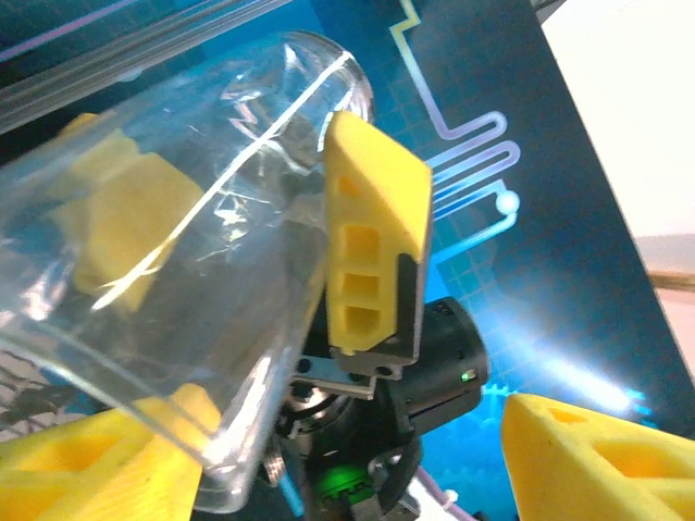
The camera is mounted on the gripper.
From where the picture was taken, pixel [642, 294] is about 28.6in away.
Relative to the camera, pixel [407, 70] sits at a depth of 27.1in.
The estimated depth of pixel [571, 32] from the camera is 82.4in.
